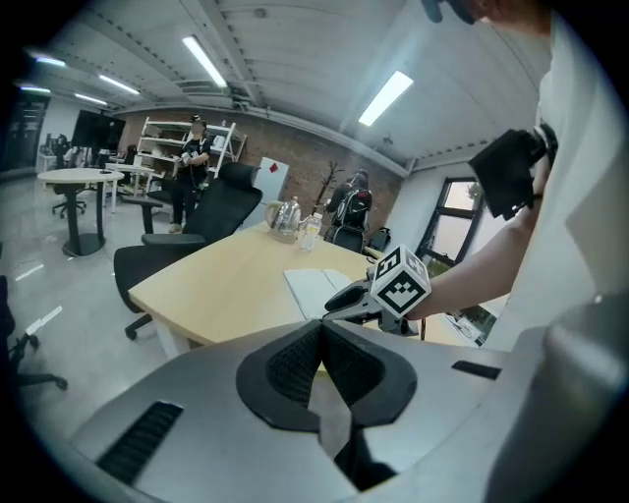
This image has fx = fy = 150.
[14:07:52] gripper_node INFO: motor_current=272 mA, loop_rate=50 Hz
Work out how far the point at (199, 314) is from the notebook at (317, 288).
31.6 centimeters

Tell me the distance from the camera to the notebook at (317, 288).
44.4 centimeters

How far does the point at (199, 314) lie from the point of view of this shot?
20.5 centimeters

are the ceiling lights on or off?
The ceiling lights are on.

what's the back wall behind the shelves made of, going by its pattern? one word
Brick

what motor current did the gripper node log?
272 mA

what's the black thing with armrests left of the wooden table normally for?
sitting on

